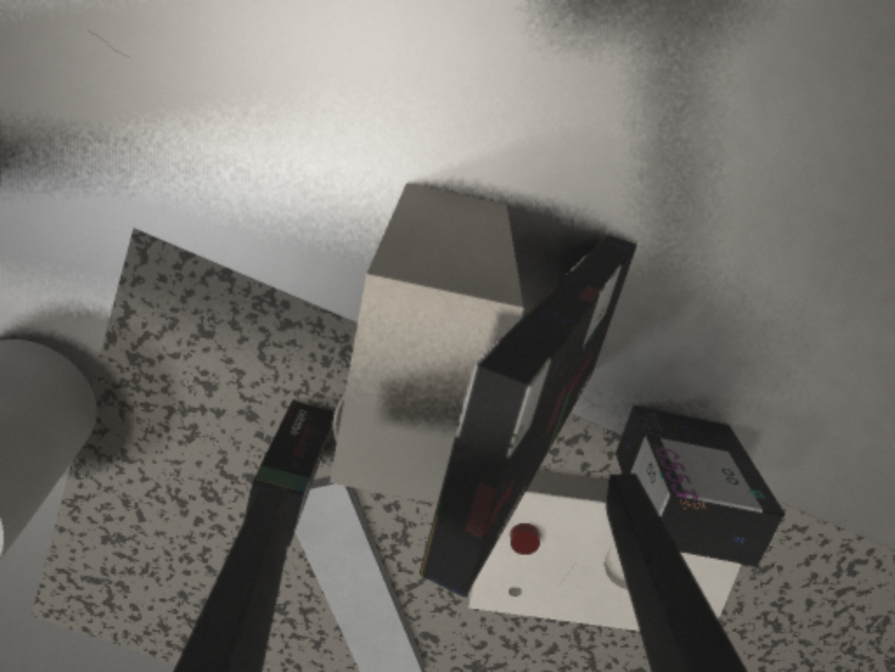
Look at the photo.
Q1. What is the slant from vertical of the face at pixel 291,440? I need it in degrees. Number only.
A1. 0

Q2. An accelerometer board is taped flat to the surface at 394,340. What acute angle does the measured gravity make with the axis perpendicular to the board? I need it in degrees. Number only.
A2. 0

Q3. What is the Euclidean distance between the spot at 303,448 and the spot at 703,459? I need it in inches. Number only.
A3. 6.7

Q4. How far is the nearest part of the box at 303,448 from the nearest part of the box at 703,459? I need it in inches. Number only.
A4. 5.4

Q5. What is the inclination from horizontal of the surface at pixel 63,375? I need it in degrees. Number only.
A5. 84

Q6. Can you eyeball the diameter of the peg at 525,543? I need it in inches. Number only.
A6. 0.6

